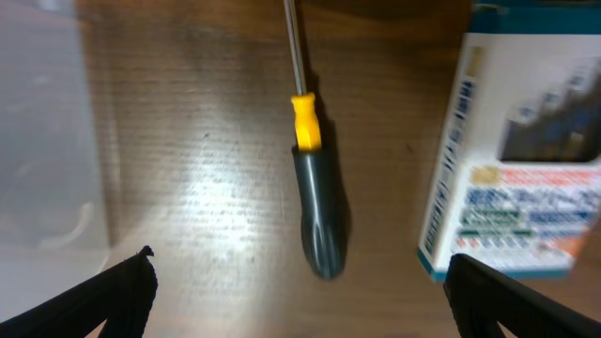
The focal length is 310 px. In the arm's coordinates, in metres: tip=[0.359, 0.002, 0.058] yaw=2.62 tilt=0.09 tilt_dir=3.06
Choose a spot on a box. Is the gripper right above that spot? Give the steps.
Box: pixel (512, 209)
Where the gripper would land: (287, 183)
Gap right in the picture ≈ 0.106 m
Gap up in the picture ≈ -0.006 m
Picture right, in the arm's axes = (cos(yaw), sin(yaw)) = (cos(2.62), sin(2.62)) = (-0.867, 0.498)
Picture up, in the arm's axes = (-sin(yaw), cos(yaw)) = (-0.498, -0.867)
Move = gap right · picture right + gap up · picture up = 0.106 · (-0.867, 0.498) + (-0.006) · (-0.498, -0.867) = (-0.089, 0.058) m
New position = tip + move = (0.359, 0.002) + (-0.089, 0.058) = (0.270, 0.060) m
Length of the move = √((-0.089)² + 0.058²) = 0.106 m
Lined up (within 0.02 m)? 0.106 ≥ 0.02, so no
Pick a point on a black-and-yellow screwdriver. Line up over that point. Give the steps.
Black-and-yellow screwdriver: pixel (322, 229)
Where the gripper would land: (287, 183)
Gap right in the picture ≈ 0.017 m
Gap up in the picture ≈ -0.021 m
Picture right, in the arm's axes = (cos(yaw), sin(yaw)) = (cos(2.62), sin(2.62)) = (-0.867, 0.498)
Picture up, in the arm's axes = (-sin(yaw), cos(yaw)) = (-0.498, -0.867)
Move = gap right · picture right + gap up · picture up = 0.017 · (-0.867, 0.498) + (-0.021) · (-0.498, -0.867) = (-0.004, 0.027) m
New position = tip + move = (0.359, 0.002) + (-0.004, 0.027) = (0.355, 0.029) m
Length of the move = √((-0.004)² + 0.027²) = 0.027 m
Already lined up (within 0.02 m)? 0.027 ≥ 0.02, so no
